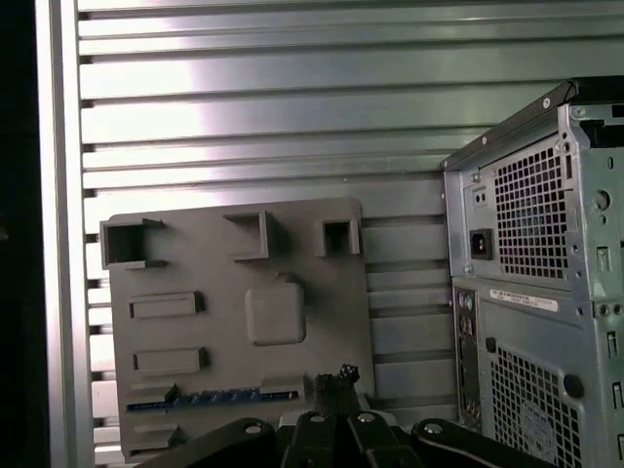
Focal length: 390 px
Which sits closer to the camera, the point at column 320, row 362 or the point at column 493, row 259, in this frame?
It looks like the point at column 493, row 259 is nearer.
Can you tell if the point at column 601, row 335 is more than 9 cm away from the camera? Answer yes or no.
yes
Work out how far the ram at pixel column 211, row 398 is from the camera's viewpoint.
It's 30.8 cm away.
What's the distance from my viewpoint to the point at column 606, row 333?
16.9 cm.
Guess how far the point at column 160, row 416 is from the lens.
That's 32.1 cm.
